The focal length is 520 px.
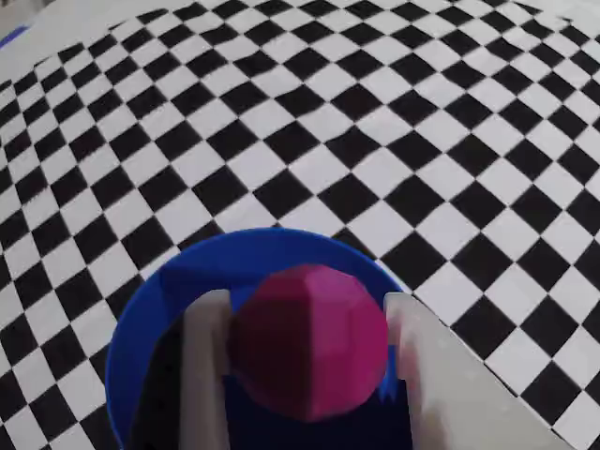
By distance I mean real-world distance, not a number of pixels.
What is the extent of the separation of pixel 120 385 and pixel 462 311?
130mm

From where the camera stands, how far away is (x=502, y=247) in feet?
0.679

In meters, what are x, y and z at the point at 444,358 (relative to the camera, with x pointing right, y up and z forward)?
(0.021, -0.026, 0.094)

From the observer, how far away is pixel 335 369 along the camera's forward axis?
109 millimetres

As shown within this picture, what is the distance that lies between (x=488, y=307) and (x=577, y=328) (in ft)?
0.133

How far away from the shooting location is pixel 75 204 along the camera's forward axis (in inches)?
8.93

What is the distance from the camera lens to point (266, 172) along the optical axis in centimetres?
23.2

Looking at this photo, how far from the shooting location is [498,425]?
74 mm

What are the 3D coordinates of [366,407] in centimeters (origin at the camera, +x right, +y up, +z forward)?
(1.0, -6.6, 17.1)

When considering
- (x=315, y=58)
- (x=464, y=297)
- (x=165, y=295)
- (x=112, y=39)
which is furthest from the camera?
(x=112, y=39)

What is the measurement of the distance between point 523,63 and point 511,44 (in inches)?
0.70

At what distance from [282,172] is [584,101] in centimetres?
17.3

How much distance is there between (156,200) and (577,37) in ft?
0.905

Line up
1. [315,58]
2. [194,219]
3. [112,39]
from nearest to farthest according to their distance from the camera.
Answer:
[194,219], [315,58], [112,39]

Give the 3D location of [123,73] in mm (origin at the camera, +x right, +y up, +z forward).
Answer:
(-130, 90, 277)

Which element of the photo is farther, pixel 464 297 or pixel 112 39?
pixel 112 39

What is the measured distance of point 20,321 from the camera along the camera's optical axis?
19.3 cm

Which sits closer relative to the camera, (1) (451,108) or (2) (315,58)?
(1) (451,108)

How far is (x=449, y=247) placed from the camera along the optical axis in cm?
20.8

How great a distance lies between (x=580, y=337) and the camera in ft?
0.600

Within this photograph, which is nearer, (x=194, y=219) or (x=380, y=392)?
(x=380, y=392)

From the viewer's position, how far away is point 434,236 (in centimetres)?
21.1

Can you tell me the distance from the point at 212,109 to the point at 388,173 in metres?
0.098
